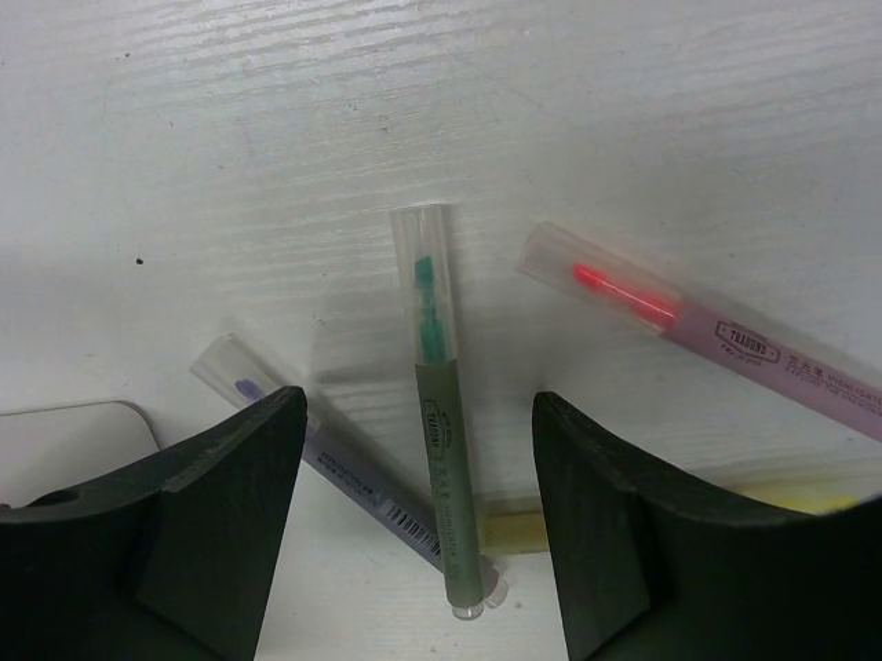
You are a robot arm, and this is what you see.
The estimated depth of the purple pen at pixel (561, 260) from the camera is 131 mm.
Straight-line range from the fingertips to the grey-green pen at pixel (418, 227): 47 mm.
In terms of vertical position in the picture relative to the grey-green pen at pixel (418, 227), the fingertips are further down.
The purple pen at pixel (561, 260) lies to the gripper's right.
